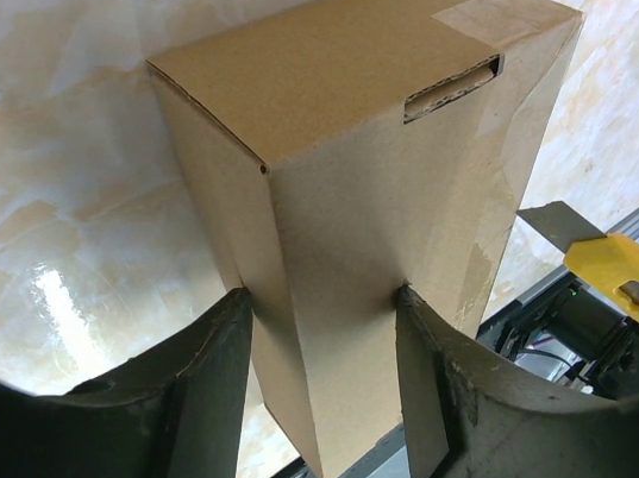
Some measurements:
Does the gap between the lens and pixel (198, 281) exceed 80 millimeters?
Answer:
yes
Using depth, how far is pixel (75, 77) from pixel (421, 143)? Give it in millimetres. A rough figure will do.
Answer:
74 millimeters
Tell me the distance from the viewpoint to pixel (421, 143). Give it in millimetres. A rough figure will do.
Answer:
98 millimeters
Distance of pixel (50, 115) from the lens? Give it in millimetres. A rough figure will do.
Answer:
98 millimeters
Which sits further from the lens, pixel (75, 77) or pixel (537, 259)?
Answer:
pixel (537, 259)
Please verify whether the lens is less than 200 millimeters from pixel (421, 201).
Answer:
yes
